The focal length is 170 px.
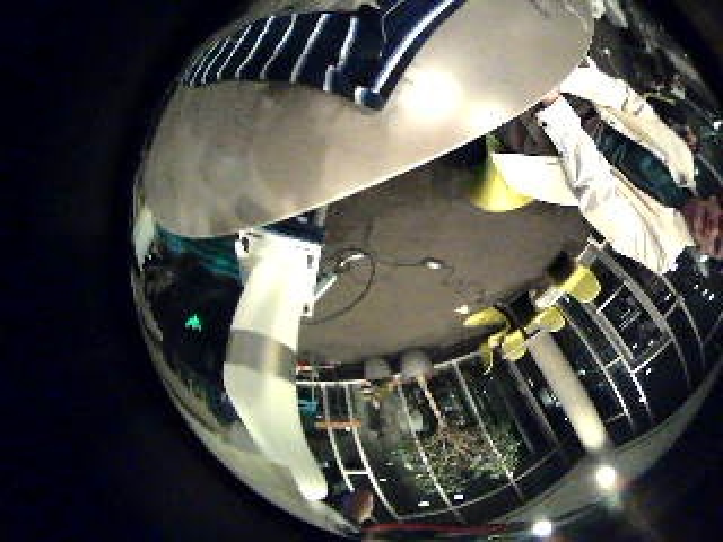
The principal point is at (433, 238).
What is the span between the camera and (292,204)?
117 mm

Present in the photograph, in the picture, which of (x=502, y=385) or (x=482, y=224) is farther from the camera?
(x=502, y=385)

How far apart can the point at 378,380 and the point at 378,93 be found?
2.991 meters

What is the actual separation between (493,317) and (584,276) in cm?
148.2

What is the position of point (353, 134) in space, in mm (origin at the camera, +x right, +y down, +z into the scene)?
(-60, -78, 107)

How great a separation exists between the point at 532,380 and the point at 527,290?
2956 millimetres

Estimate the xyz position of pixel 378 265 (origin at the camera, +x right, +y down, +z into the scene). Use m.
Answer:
(-0.403, 0.193, 1.191)

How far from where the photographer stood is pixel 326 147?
105 mm

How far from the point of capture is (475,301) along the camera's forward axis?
202.2 cm

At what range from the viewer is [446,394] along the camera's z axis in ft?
10.375

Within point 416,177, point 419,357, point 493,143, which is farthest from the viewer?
point 419,357

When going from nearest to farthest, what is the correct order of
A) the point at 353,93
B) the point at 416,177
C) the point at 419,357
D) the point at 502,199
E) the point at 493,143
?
the point at 353,93, the point at 493,143, the point at 502,199, the point at 416,177, the point at 419,357

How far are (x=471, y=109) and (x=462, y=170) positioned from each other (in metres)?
0.893

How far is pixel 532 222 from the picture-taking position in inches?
57.24

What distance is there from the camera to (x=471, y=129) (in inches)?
5.21

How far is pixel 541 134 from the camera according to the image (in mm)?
324

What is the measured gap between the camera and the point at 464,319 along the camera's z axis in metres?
2.268

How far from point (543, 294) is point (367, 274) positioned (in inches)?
124.63

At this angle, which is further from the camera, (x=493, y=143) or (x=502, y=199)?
(x=502, y=199)

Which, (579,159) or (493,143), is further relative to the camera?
(493,143)

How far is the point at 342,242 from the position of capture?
3.249 ft

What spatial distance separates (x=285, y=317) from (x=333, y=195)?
0.555ft

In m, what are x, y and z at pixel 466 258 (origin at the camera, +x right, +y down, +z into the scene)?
(0.283, 0.172, 1.448)
